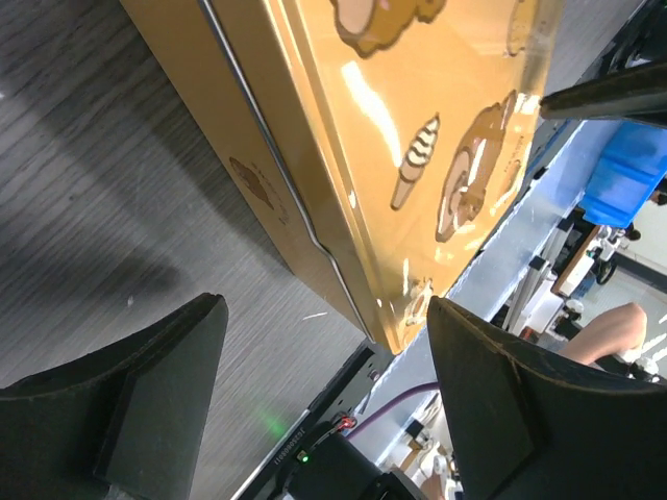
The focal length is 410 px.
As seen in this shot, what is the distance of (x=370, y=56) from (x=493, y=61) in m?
0.05

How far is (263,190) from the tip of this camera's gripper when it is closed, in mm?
49

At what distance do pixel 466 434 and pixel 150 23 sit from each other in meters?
0.12

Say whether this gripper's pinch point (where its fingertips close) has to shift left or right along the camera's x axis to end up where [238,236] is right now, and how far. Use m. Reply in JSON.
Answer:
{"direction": "left", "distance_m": 0.034}

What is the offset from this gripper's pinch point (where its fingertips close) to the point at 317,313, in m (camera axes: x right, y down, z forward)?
(-0.007, 0.018, 0.096)

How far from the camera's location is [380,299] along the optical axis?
135 millimetres

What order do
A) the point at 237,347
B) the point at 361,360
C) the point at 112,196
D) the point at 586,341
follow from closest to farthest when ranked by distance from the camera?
the point at 112,196
the point at 237,347
the point at 361,360
the point at 586,341

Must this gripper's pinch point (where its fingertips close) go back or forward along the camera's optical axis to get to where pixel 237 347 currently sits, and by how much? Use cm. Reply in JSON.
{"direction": "forward", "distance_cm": 5.0}

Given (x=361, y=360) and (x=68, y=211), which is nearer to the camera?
(x=68, y=211)

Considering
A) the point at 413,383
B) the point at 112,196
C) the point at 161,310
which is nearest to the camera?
the point at 112,196

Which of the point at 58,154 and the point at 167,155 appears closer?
the point at 58,154

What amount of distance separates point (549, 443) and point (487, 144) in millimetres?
97

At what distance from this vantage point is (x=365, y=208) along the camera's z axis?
99 mm

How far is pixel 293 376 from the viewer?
269 millimetres

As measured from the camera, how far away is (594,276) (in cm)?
366.0

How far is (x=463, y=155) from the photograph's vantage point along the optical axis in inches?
4.89

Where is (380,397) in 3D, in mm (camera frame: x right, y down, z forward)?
(52, 164, 461)

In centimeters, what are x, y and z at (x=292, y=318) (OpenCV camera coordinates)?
(-2.3, 3.6, 22.6)

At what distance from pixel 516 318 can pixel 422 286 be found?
1.05 meters

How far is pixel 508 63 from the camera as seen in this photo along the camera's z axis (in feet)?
0.38

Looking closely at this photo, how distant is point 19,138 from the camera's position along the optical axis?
90mm

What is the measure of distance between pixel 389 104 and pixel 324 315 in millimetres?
184

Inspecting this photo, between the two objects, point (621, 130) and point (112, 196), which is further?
point (621, 130)

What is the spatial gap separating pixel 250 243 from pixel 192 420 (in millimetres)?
74

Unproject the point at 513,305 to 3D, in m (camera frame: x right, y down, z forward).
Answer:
(0.458, 0.137, 1.045)

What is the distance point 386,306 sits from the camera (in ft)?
0.46

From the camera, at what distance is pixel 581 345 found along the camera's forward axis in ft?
3.33
